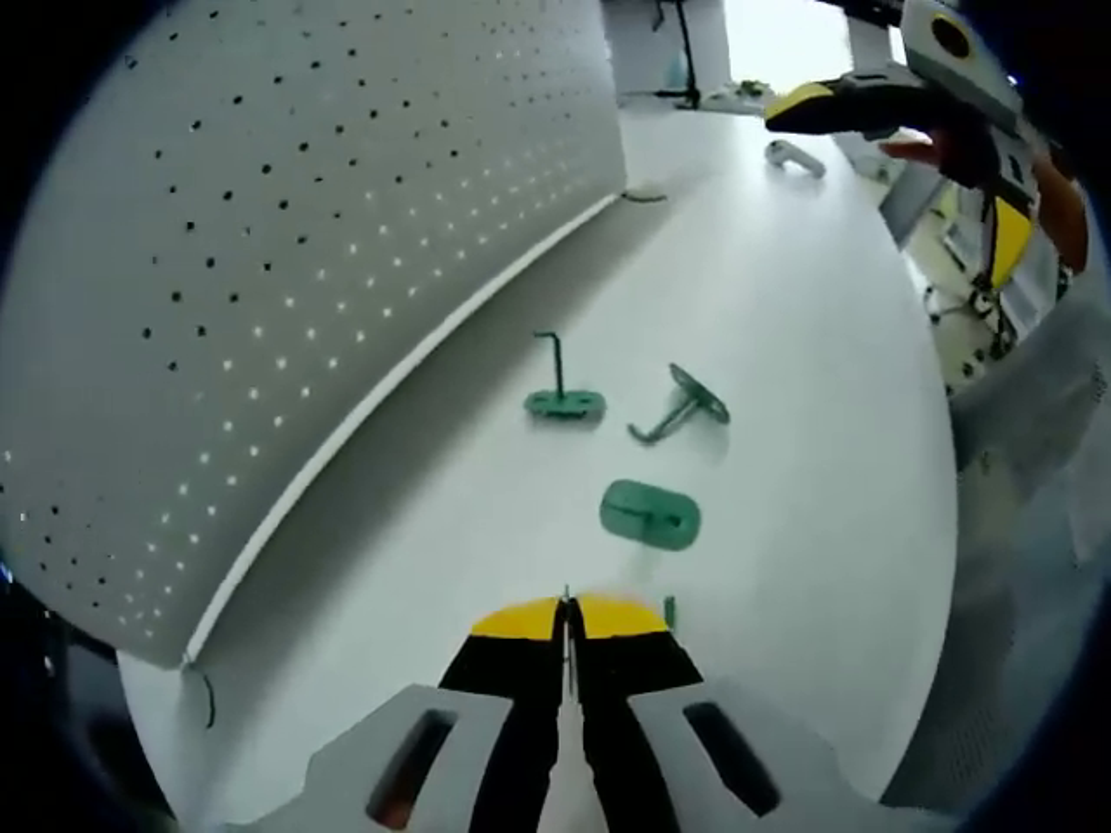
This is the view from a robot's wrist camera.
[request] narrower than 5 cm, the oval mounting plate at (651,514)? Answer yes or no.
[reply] yes
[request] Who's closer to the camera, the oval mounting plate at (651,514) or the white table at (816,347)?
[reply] the oval mounting plate
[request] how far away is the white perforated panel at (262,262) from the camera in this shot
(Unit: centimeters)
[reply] roughly 13.7 cm
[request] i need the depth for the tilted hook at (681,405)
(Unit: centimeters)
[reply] roughly 19.3 cm
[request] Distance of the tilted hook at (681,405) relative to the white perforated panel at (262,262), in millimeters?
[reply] roughly 246 mm
